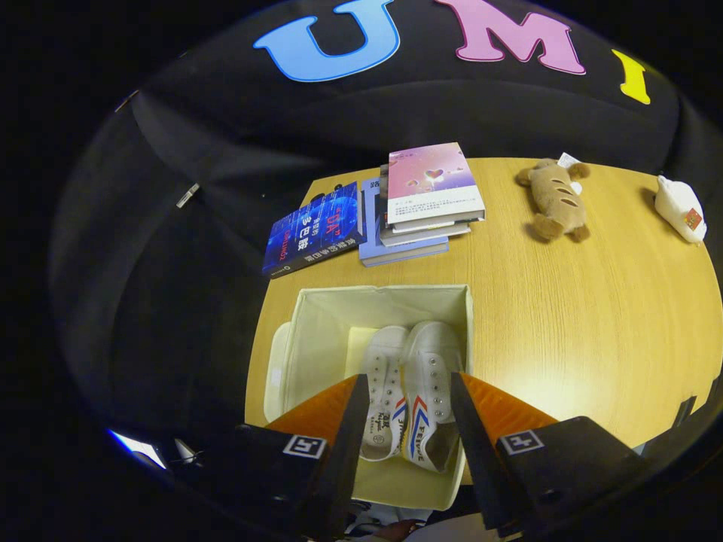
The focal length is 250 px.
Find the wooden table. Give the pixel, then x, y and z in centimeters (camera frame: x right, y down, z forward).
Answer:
[599, 324], at (37.1, 9.5, 24.5)

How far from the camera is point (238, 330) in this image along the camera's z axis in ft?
2.579

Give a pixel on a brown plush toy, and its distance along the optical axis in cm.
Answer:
(558, 199), 31.6 cm

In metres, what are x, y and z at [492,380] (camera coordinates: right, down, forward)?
(0.187, 0.188, 0.293)

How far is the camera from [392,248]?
0.427m

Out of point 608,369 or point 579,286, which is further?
point 579,286

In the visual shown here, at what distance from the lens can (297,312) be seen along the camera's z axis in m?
0.271

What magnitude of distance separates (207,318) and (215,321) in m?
0.032

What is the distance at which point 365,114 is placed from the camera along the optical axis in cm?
50.7

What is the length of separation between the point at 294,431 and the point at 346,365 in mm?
309

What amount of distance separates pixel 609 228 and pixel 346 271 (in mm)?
561

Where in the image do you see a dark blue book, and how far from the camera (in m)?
(313, 229), 0.496 m

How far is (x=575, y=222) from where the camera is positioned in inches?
11.75

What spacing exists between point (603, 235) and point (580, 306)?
0.636ft

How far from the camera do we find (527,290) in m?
0.331

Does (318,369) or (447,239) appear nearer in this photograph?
(318,369)

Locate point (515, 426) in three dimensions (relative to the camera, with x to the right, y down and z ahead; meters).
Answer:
(0.058, 0.073, 0.066)

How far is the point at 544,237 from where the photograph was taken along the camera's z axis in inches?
13.15

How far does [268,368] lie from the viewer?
44.5cm

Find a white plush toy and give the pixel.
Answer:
(681, 208)

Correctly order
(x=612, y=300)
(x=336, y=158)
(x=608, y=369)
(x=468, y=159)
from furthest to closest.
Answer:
1. (x=336, y=158)
2. (x=468, y=159)
3. (x=612, y=300)
4. (x=608, y=369)

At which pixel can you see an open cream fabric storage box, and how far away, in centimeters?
(381,301), 27.8 centimeters
